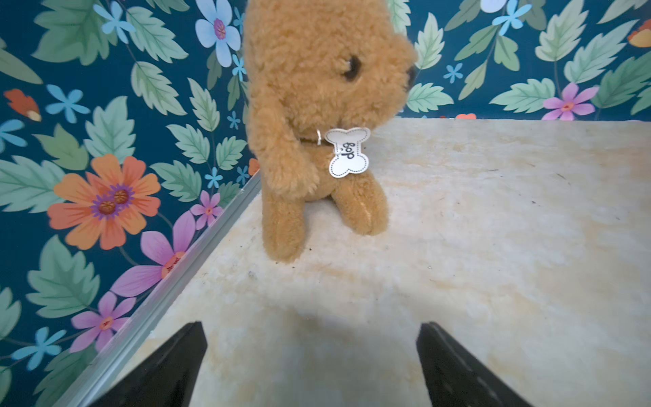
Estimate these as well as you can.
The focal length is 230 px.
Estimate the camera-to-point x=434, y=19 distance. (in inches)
14.4 inches.
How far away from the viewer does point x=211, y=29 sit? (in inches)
13.2 inches.
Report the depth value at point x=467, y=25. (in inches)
14.0 inches.
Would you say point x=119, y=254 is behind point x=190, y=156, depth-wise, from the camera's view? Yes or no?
No.
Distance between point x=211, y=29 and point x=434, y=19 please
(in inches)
13.7 inches.
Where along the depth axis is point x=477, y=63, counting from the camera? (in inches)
14.8 inches.
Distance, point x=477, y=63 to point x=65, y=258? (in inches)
23.6 inches.
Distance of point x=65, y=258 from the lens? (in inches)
8.8 inches.
